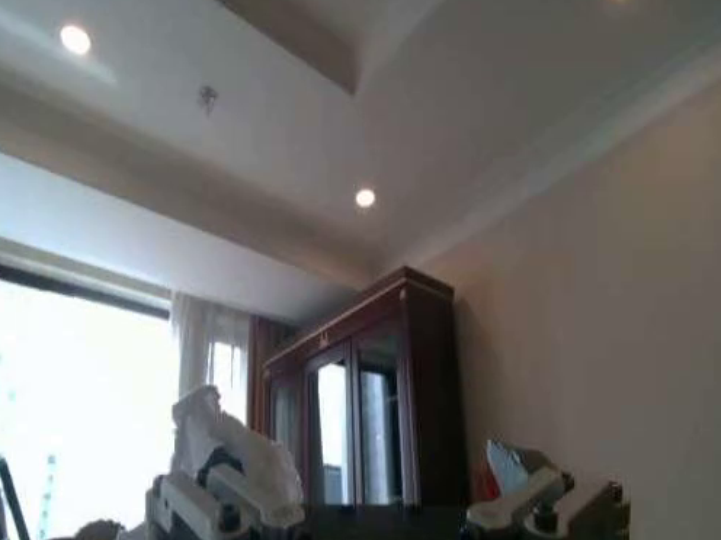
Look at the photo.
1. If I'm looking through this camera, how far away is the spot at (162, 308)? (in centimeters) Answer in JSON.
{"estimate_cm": 371.6}
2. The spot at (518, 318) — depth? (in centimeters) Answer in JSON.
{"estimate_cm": 258.1}
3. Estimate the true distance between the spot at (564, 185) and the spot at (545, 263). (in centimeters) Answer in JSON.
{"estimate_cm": 33.1}
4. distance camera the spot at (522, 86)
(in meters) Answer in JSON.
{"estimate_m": 2.360}
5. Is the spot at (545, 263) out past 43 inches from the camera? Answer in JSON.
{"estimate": true}
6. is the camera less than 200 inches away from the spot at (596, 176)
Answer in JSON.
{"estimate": true}
